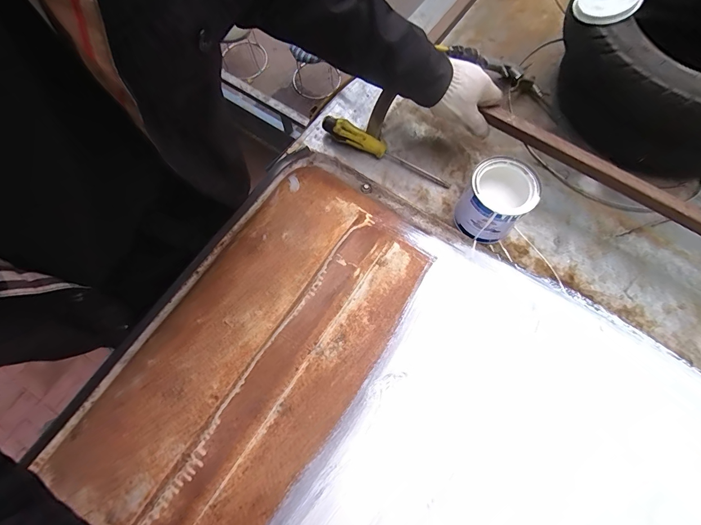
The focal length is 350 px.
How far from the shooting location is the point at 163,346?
423 mm

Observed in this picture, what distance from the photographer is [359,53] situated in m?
0.425

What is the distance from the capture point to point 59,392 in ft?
6.213

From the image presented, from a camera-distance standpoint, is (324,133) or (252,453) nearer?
(252,453)

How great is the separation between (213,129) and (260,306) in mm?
207

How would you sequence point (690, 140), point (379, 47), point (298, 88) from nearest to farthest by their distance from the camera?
point (379, 47) → point (690, 140) → point (298, 88)

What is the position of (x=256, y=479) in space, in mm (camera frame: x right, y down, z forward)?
(-98, 226, 364)

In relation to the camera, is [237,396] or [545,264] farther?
[545,264]

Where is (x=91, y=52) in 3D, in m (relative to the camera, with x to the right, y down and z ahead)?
(-0.133, -0.108, 0.177)

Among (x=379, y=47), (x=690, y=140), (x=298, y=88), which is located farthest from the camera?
(x=298, y=88)

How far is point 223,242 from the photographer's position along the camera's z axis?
1.694 feet

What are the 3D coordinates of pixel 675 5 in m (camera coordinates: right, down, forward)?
(0.541, -0.429, 0.581)

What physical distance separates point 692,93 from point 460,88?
0.286m

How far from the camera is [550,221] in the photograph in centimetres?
54.6

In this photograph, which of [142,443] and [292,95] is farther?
[292,95]

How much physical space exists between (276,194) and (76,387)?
2206mm

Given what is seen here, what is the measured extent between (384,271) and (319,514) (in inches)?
10.60

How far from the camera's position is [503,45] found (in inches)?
25.79

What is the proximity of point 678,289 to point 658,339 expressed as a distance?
0.089 m

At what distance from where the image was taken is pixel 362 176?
1.817 ft

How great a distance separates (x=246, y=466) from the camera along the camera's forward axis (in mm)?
369

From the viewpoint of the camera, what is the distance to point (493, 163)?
1.562 feet

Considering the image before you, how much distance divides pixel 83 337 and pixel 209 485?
0.663 feet
